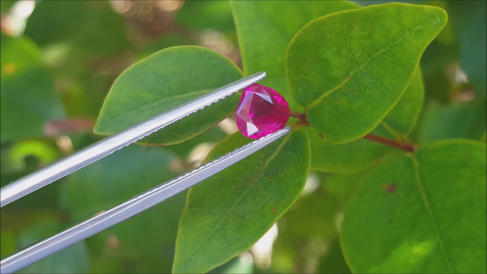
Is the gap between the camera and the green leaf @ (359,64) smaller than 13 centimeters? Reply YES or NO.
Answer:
YES
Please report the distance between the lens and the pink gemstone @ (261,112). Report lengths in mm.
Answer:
76
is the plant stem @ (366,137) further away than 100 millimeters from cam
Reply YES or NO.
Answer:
NO
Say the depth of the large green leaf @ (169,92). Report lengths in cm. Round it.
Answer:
8
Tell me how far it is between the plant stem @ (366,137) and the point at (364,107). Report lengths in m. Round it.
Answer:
0.01
